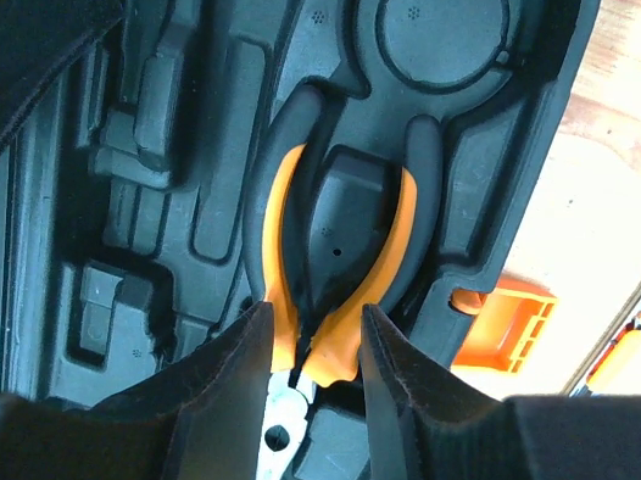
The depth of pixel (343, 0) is 13.6 centimeters.
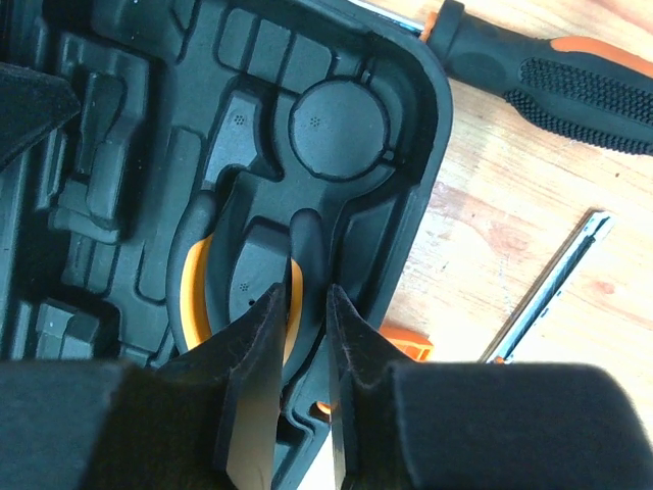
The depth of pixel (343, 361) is 8.2 centimeters.
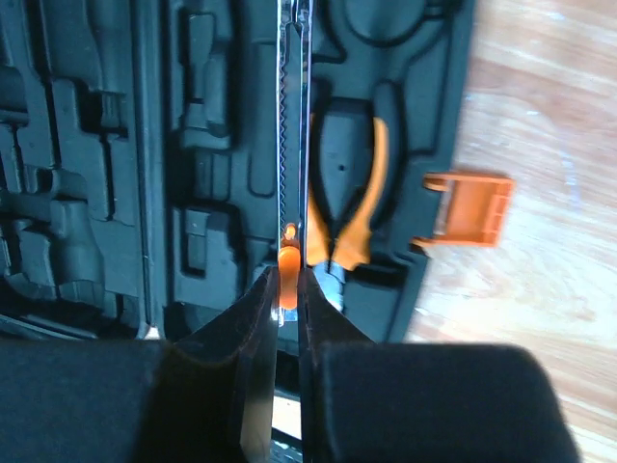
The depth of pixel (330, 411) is 3.1 centimeters.
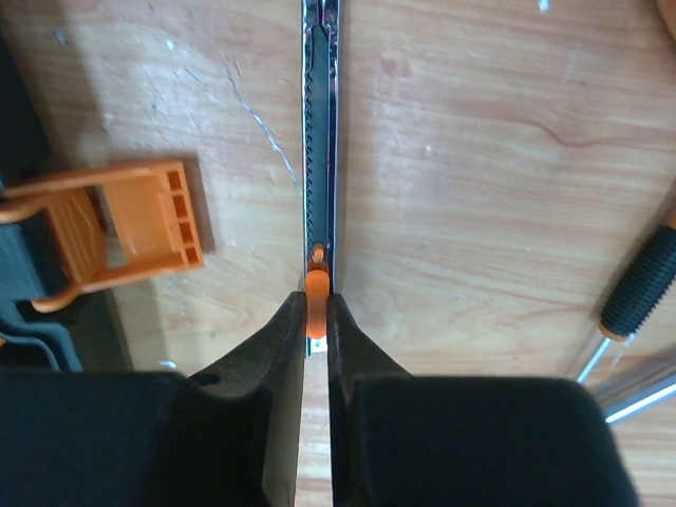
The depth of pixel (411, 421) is 3.2 centimeters.
